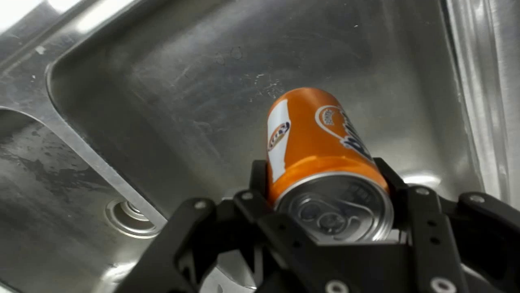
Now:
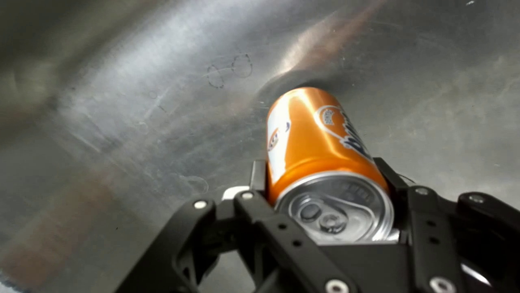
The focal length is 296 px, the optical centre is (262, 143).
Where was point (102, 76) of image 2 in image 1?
[152, 55]
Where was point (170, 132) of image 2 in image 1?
[190, 91]
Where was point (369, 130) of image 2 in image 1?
hidden
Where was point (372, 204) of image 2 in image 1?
moved
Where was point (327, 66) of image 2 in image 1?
[284, 55]
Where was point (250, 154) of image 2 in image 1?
[239, 107]
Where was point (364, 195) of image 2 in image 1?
moved
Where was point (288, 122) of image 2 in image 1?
moved
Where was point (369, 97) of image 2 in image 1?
[308, 74]
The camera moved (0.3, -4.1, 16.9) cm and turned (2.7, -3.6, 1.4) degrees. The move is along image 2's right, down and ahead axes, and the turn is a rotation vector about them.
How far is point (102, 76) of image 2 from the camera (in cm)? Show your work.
Match in image 1: (152, 55)
Lens distortion: small
With the camera's turn undone = (152, 55) rotated by (-2.7, 3.6, -1.4) degrees = (172, 74)
Disparity in x = 172 - 102 = 70 px
Pixels from centre = 172 - 262 = -90 px
Depth = (focal length * move right - pixels from centre * move ahead) / disparity = (296 * 0.3 - (-90) * 16.9) / 70 = (88.8 - (-1521)) / 70 = 1609.8 / 70 = 23.0 cm
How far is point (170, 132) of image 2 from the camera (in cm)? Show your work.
Match in image 1: (190, 91)
Lens distortion: small
With the camera's turn undone = (190, 91) rotated by (-2.7, 3.6, -1.4) degrees = (209, 107)
Disparity in x = 209 - 170 = 39 px
Pixels from centre = 209 - 262 = -53 px
Depth = (focal length * move right - pixels from centre * move ahead) / disparity = (296 * 0.3 - (-53) * 16.9) / 39 = (88.8 - (-895.7)) / 39 = 984.5 / 39 = 25.2 cm
